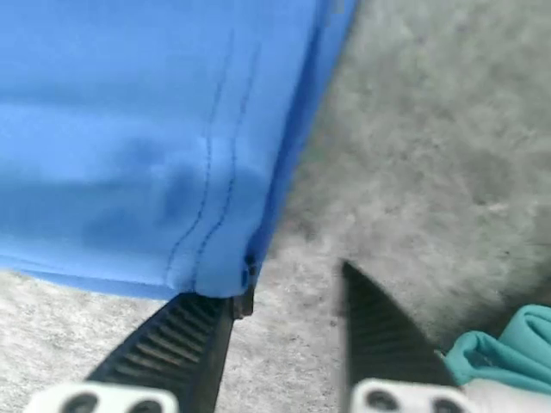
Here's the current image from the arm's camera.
Operator: How much distance separates the camera from the spot at [5, 369] in meters? Digits only.
Robot: 0.209
Operator: What distance separates the spot at [192, 187] from the camera in meters? Digits only.
Robot: 0.107
Operator: Camera distance of the spot at [156, 68] in meters? Digits only.
Robot: 0.093
Operator: What's the z-distance of the spot at [423, 57] from the camera in meters? Digits only.
Robot: 0.089
Operator: Please report the distance between the lens and the spot at [185, 12]. Measure in meters. Digits only.
Robot: 0.087
Operator: Check whether the distance from the camera to the spot at [514, 101] exceeds 0.2 m. Write 1 for yes and 0 for no.
Robot: 0
Operator: please estimate depth for the spot at [13, 40]
Measure in meters. Digits only.
Robot: 0.092
